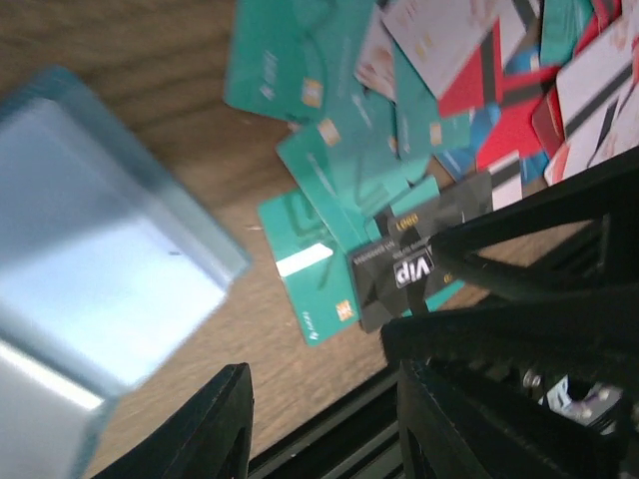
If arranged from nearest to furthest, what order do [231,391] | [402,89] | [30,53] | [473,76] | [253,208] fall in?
[231,391] → [30,53] → [253,208] → [402,89] → [473,76]

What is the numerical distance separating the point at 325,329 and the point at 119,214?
0.405 ft

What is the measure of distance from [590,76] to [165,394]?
0.337m

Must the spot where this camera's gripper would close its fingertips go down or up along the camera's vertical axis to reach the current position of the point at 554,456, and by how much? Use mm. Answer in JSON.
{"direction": "down", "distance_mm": 17}

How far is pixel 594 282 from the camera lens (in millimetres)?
142

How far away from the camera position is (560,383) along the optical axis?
0.363 metres

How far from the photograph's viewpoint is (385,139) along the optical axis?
206mm

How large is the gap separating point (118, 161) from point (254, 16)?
0.266ft

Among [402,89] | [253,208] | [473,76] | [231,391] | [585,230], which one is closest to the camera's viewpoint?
[231,391]

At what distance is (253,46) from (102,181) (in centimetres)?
8.2

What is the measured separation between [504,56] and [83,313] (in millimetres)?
257

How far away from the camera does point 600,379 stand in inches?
2.79

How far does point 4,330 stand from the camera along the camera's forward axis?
127mm

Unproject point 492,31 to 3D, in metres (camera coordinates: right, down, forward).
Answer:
(0.097, -0.122, 0.222)

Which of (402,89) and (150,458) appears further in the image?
(402,89)

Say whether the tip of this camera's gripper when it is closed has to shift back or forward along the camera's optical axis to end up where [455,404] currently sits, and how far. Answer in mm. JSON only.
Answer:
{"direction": "back", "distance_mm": 26}

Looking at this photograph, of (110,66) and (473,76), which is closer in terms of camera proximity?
(110,66)

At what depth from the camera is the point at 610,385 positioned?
0.229 feet

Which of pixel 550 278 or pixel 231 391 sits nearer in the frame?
pixel 231 391

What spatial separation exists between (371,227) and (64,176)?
0.469 ft

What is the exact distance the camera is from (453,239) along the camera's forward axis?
148 millimetres

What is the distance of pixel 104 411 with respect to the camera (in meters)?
0.154

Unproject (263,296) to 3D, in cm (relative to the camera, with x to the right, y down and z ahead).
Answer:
(-3.0, 2.7, 19.4)

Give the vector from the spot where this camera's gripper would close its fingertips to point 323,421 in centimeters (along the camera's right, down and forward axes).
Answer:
(0.0, 7.3, 13.9)

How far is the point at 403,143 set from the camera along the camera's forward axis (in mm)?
211

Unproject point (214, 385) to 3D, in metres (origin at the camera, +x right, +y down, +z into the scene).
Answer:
(-0.022, 0.029, 0.078)

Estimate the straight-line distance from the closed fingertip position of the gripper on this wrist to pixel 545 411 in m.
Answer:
0.060
